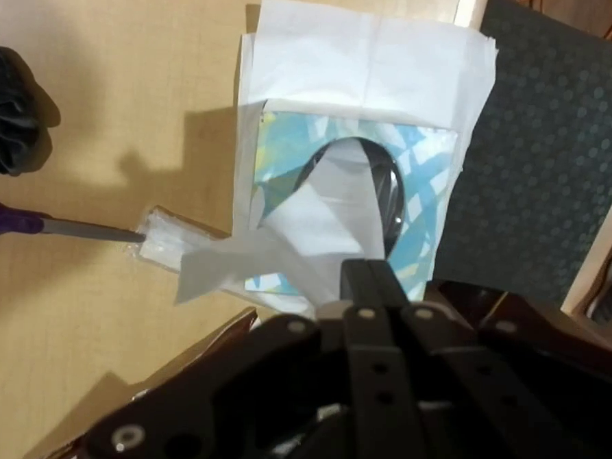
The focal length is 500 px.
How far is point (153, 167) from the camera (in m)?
0.418
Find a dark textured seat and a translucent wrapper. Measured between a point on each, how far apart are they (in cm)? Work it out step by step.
Dark textured seat: at (550, 151), depth ≈ 71.0 cm
Translucent wrapper: at (177, 240), depth ≈ 43.3 cm
Difference across the image ≈ 48.9 cm
Depth difference = 71.0 - 43.3 = 27.7 cm
Total distance = √(difference across the image² + depth difference²) = √(48.9² + 27.7²) = 56.2 cm
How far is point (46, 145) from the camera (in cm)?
41.0
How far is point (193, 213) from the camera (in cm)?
43.2
